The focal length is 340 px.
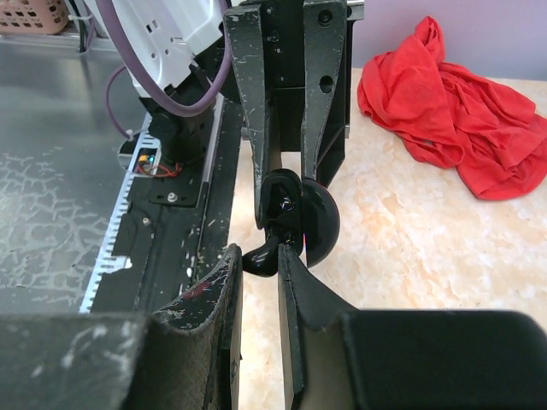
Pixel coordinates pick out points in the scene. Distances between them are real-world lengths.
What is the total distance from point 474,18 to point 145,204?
2.244ft

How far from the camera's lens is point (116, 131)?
0.56 m

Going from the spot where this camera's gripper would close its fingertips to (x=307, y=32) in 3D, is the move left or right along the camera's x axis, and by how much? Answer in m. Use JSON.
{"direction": "right", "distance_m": 0.022}

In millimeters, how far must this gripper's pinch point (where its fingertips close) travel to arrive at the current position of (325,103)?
91

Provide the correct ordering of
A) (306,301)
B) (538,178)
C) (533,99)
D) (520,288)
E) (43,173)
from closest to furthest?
(306,301)
(520,288)
(43,173)
(538,178)
(533,99)

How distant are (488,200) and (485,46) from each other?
36.2cm

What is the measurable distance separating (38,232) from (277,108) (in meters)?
0.41

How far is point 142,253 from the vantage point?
448 millimetres

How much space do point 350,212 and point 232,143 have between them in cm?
22.7

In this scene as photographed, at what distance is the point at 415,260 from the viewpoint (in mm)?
465

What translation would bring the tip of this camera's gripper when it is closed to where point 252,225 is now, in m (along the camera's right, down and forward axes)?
(-0.026, 0.005, 0.334)

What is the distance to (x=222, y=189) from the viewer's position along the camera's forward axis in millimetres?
520

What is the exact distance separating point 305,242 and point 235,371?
0.270 ft

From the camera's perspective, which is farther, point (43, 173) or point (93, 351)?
point (43, 173)

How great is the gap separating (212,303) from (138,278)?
1.270 ft

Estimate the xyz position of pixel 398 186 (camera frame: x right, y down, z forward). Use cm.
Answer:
(19.9, -3.3, 53.0)

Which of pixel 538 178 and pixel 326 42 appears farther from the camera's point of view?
pixel 538 178

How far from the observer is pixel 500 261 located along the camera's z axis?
46.9 centimetres

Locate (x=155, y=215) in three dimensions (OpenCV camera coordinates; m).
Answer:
(-0.168, 0.011, 0.479)

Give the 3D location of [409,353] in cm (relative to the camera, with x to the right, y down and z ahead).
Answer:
(1.3, 1.4, 3.1)

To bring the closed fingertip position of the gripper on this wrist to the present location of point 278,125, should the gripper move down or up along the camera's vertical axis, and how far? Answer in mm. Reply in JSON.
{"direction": "up", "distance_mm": 75}

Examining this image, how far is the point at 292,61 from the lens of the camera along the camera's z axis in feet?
0.66

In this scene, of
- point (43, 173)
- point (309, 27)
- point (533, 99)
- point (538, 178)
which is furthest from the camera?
point (533, 99)

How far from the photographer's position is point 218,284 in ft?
0.32

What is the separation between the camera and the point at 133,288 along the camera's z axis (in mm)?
422

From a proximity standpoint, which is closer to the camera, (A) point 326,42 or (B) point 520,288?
(A) point 326,42

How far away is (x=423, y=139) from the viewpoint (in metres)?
0.56
